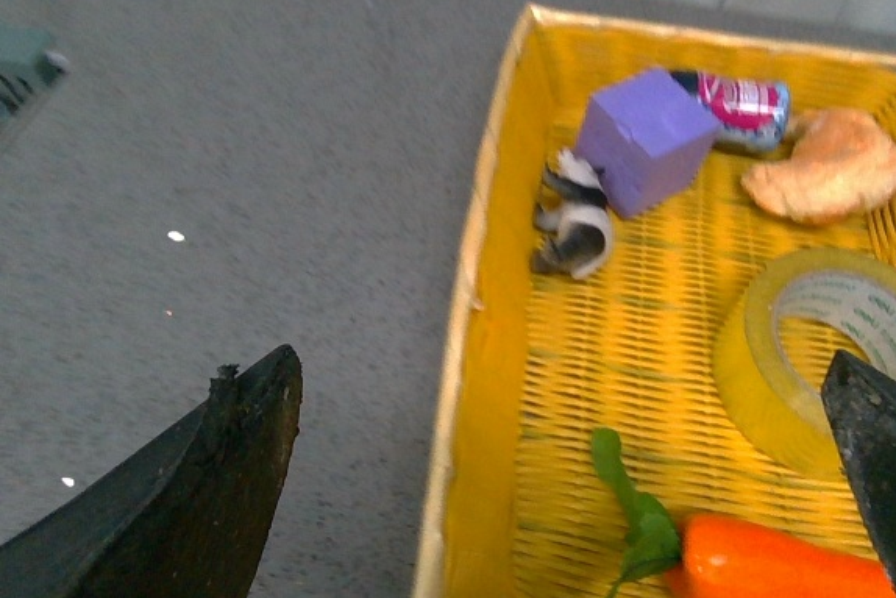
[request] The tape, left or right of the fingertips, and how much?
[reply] right 17.2 centimeters
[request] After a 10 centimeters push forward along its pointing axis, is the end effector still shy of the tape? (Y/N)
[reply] Y
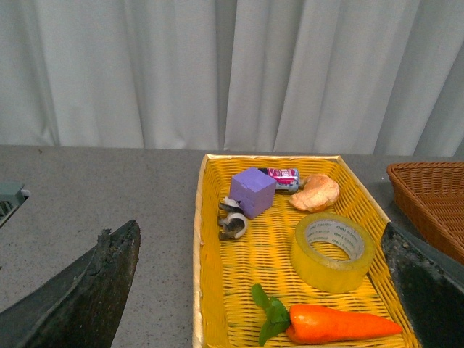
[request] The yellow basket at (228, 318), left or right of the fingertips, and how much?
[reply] left 1.4 centimeters
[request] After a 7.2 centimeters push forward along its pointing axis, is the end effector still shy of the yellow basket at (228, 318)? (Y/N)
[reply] Y
